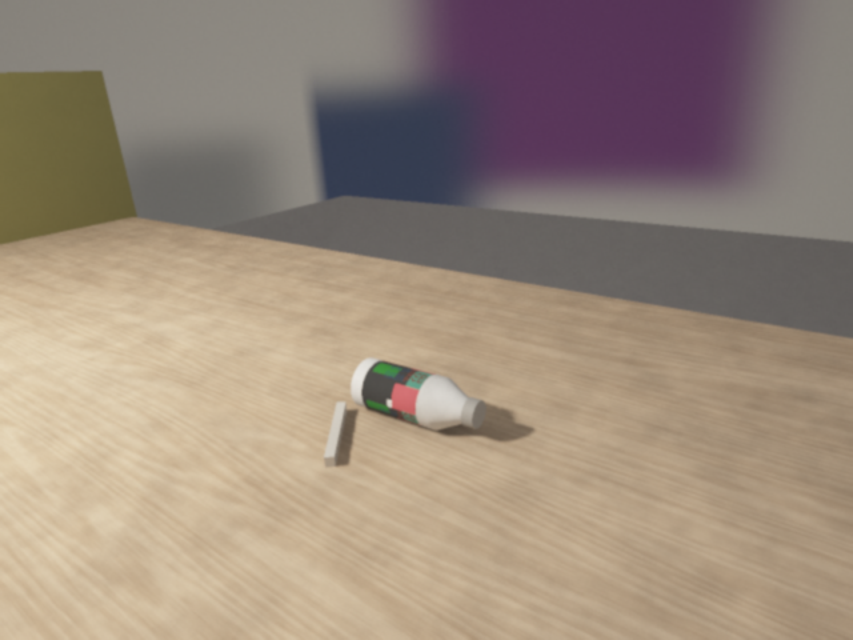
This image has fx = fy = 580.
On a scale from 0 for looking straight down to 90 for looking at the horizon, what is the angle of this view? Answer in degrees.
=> around 68°
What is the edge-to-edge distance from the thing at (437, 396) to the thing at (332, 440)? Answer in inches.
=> around 0.4in
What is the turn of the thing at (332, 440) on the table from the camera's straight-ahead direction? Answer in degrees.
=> around 0°
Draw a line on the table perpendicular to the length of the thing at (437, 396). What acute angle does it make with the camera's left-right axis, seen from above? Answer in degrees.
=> around 55°
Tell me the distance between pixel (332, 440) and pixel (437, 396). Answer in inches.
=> around 4.6in
